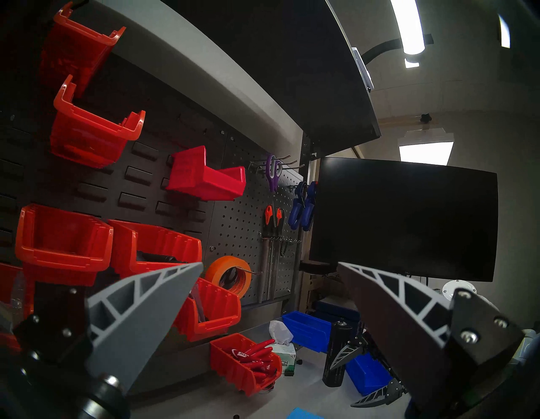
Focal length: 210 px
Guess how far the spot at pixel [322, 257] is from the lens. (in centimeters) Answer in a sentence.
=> Along the camera's viewing axis, the spot at pixel [322, 257] is 65.8 cm out.
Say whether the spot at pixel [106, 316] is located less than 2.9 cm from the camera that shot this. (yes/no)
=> no
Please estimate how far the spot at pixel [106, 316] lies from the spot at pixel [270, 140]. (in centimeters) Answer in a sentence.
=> The estimated distance from the spot at pixel [270, 140] to the spot at pixel [106, 316] is 89.4 cm.
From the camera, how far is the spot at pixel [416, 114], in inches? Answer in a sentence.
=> From the viewpoint of this photo, the spot at pixel [416, 114] is 86.9 in away.
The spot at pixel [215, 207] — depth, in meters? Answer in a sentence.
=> The spot at pixel [215, 207] is at a depth of 0.524 m.
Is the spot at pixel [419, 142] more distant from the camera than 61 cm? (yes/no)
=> yes
